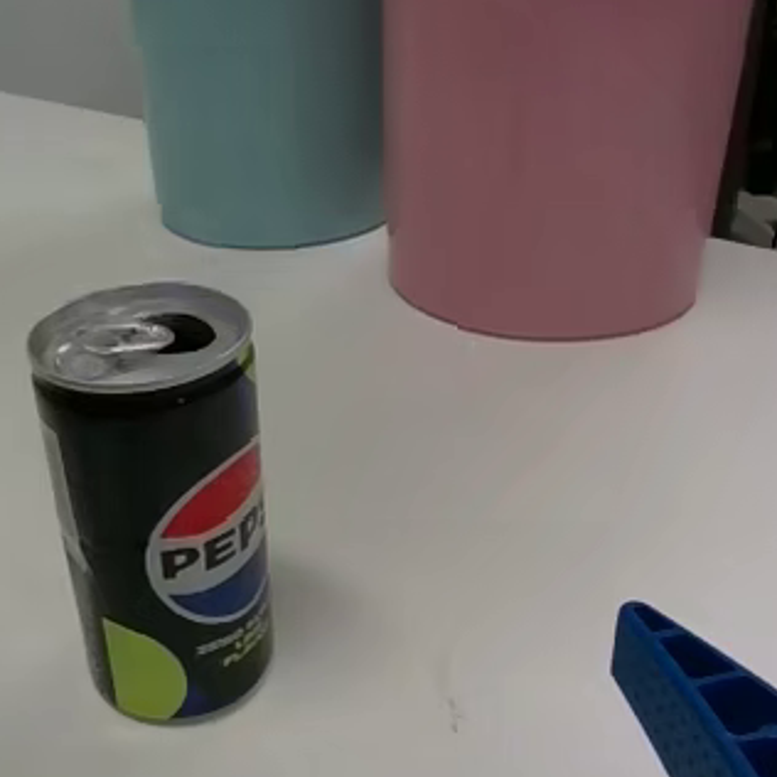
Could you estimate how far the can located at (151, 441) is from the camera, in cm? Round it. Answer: Roughly 21 centimetres.
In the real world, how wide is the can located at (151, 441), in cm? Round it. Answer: Maybe 5 centimetres.
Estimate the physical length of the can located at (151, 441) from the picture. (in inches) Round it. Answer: It comes to about 4 inches.
